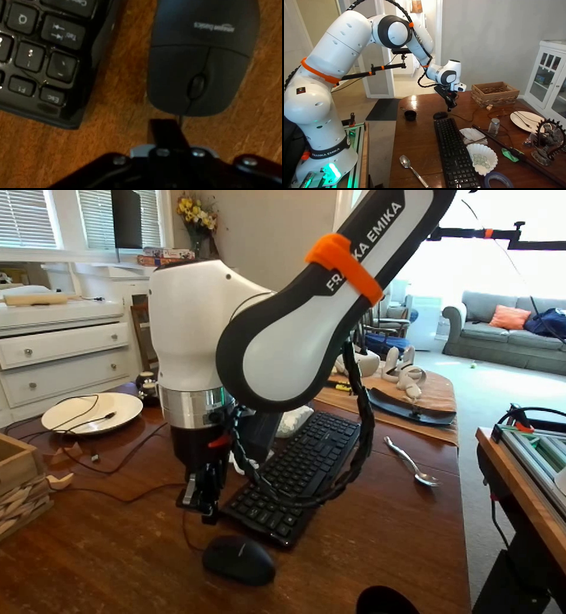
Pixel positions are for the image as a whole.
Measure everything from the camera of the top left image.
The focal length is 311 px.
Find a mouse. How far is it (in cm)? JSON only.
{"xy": [204, 21], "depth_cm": 16.7}
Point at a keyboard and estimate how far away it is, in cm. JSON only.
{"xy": [0, 8], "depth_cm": 16.9}
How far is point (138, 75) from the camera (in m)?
0.206
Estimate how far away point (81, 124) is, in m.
0.215
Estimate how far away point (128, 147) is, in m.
0.221
